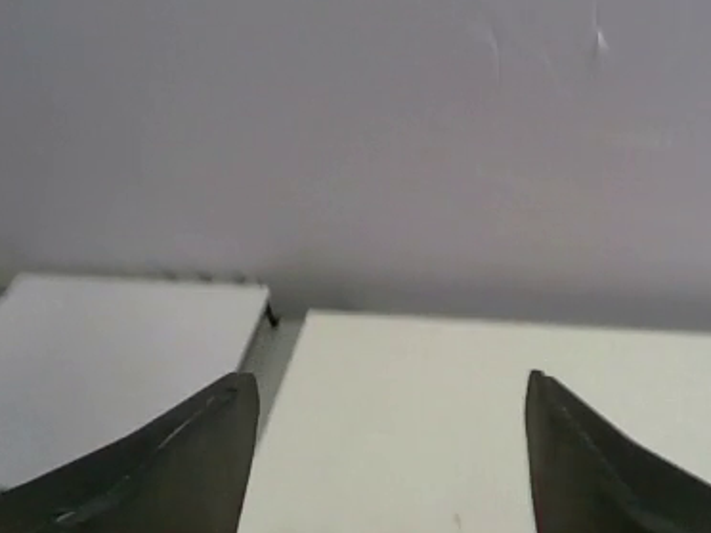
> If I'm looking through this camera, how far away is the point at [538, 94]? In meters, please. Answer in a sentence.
Relative to the camera, the point at [538, 94] sits at a depth of 0.431 m.
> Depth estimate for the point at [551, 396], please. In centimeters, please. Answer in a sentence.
From where the picture was taken, the point at [551, 396] is about 12.9 cm away.
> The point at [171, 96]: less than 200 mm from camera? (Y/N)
N
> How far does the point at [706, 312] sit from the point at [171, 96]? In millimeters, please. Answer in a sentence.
Between the point at [171, 96] and the point at [706, 312], the distance is 388 mm.
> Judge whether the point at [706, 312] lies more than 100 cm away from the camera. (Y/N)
N
